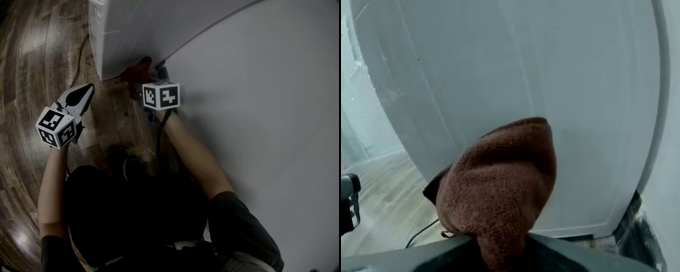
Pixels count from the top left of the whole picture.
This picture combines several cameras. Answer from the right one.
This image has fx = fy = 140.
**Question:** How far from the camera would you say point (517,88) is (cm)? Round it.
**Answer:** approx. 11cm

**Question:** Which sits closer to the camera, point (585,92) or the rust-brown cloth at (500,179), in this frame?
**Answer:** the rust-brown cloth at (500,179)

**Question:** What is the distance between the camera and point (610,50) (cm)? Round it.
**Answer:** approx. 9cm

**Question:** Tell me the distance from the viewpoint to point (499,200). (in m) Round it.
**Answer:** approx. 0.07m

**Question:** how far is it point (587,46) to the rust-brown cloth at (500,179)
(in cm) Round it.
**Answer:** approx. 11cm

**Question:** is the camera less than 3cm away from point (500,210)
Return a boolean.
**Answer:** false

